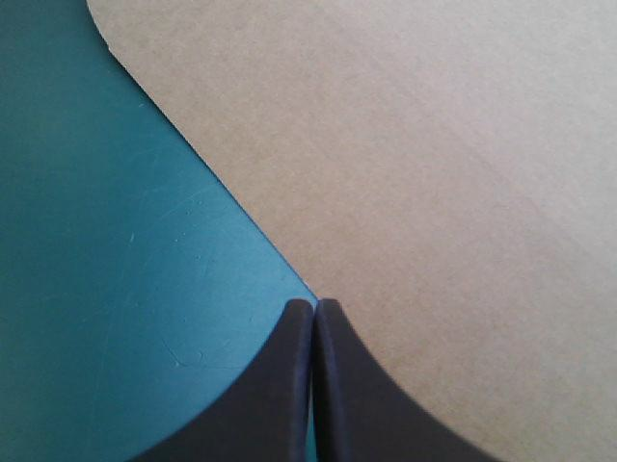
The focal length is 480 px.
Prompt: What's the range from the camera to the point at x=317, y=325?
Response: 102 millimeters.

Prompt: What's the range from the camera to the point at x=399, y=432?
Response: 66 millimeters.

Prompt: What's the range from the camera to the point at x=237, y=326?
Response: 216 millimeters.

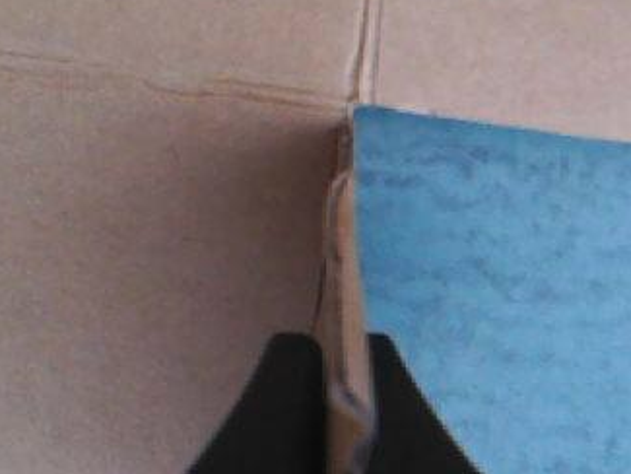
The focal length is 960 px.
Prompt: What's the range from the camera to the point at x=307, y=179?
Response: 201 millimeters.

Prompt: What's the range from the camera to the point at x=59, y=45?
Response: 192 millimeters.

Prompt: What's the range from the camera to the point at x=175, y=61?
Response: 195 millimeters.

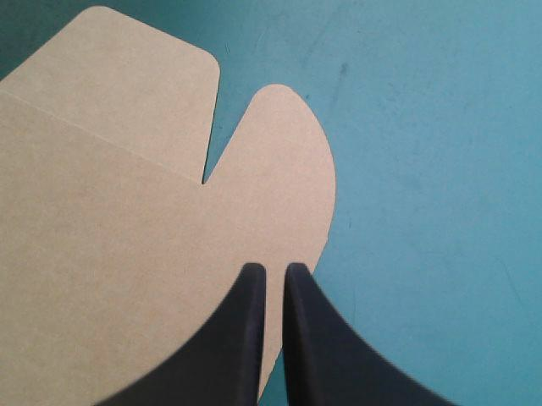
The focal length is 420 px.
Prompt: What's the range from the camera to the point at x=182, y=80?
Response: 331 millimeters.

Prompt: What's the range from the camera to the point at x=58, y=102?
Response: 327 millimeters.

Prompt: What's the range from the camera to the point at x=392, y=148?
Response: 319 millimeters.

